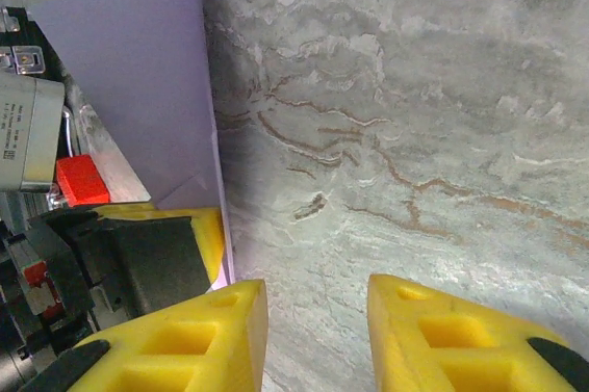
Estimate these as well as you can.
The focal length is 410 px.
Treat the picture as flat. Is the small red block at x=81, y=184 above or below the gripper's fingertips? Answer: above
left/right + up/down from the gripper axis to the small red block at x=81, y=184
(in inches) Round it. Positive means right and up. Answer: -9, -5
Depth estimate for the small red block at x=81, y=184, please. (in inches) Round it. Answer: 15
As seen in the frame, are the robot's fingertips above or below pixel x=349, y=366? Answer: above
